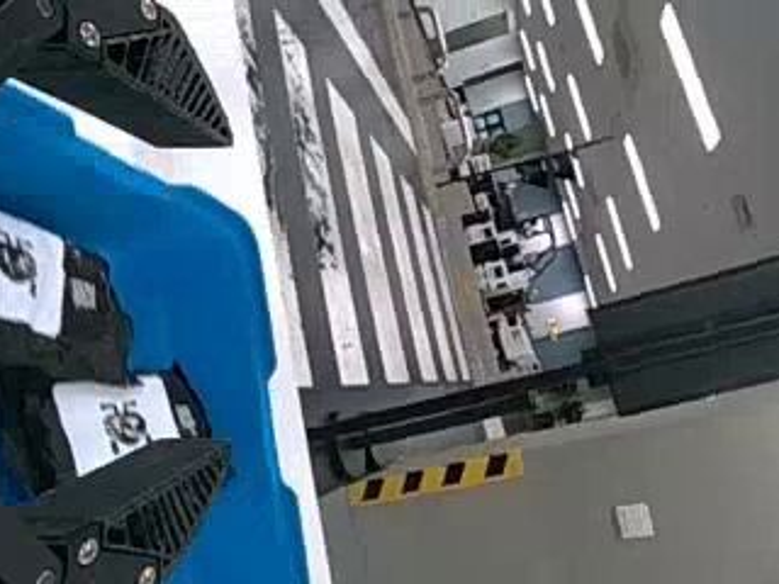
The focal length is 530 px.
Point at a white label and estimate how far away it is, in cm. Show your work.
Pixel: (118, 419)
Edge pixels: (66, 431), (166, 401)
Apparent size = sqrt((166 - 66)^2 + (431 - 401)^2) = 104 px
Physical size: about 5.9 cm
Distance = focal length * physical size / apparent size = 530 * 5.9 / 104 = 30.1 cm
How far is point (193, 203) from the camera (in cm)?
35.3
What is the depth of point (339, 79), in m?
4.074
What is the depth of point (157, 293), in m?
0.380
